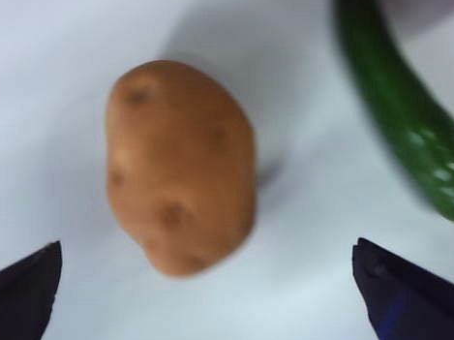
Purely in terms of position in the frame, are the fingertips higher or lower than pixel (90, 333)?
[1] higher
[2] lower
[1] higher

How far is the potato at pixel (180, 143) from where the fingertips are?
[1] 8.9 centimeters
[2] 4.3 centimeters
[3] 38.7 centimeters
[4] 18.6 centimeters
[2] 4.3 centimeters

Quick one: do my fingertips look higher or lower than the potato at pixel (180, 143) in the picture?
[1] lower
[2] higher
[1] lower

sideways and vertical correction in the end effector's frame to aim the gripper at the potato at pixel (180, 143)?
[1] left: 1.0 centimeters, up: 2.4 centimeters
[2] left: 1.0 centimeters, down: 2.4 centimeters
[1] left: 1.0 centimeters, up: 2.4 centimeters

